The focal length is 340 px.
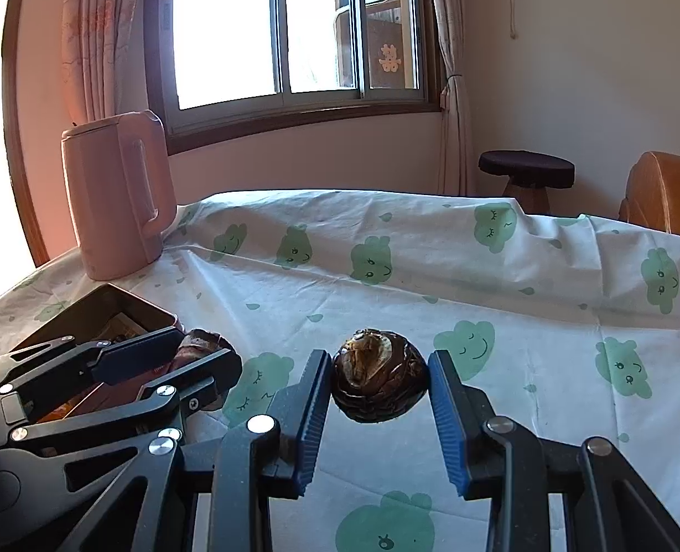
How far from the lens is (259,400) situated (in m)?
0.21

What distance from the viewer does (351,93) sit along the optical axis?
5.325 ft

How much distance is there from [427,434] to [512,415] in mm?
53

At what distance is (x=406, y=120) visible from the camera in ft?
6.08

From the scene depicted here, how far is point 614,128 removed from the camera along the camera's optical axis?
1.48 metres

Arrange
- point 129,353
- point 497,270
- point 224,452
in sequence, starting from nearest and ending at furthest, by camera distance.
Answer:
1. point 224,452
2. point 129,353
3. point 497,270

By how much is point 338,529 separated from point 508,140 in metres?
2.50

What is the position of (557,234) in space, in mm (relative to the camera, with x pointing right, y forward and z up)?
(202, 269, 39)

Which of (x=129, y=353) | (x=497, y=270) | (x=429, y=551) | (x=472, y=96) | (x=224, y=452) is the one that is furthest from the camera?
(x=472, y=96)

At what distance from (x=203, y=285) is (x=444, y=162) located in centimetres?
215.6

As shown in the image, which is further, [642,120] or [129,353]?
[642,120]

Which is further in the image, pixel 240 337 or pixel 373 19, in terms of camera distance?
pixel 373 19

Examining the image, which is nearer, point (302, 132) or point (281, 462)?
point (281, 462)

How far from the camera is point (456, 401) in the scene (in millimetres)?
83

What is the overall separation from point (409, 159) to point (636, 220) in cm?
135.4

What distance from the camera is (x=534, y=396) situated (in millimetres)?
179

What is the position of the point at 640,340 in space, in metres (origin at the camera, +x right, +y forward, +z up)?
(0.244, 0.193, -0.055)

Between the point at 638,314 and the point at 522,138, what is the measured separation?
2259mm

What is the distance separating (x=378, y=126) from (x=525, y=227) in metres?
1.63

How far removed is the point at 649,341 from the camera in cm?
18.9

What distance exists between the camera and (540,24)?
1.50 m

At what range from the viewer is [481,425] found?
72mm

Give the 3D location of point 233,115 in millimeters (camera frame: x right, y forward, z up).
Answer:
(-444, 1214, 641)
